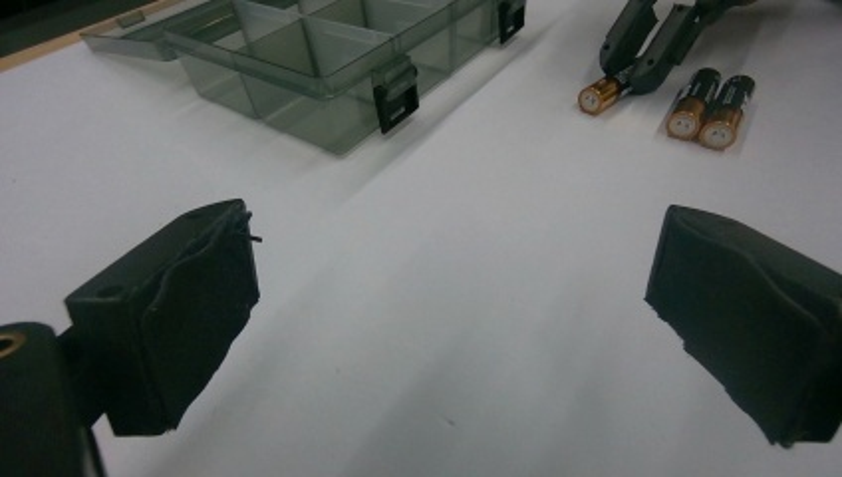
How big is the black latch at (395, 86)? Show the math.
True span ≈ 3.0 cm
Endpoints: (392, 63), (400, 122)
Span in pixels = √((400 − 392)² + (122 − 63)²) = 60 px
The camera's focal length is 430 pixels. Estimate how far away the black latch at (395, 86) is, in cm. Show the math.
Depth = focal length × true span / span in pixels = 430 × 3.0 / 60 = 21.5 cm
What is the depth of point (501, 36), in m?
0.272
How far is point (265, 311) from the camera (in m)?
0.154
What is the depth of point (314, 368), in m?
0.137
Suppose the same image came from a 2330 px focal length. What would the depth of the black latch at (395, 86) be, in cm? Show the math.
Depth = focal length × true span / span in pixels = 2330 × 3.0 / 60 = 116.5 cm
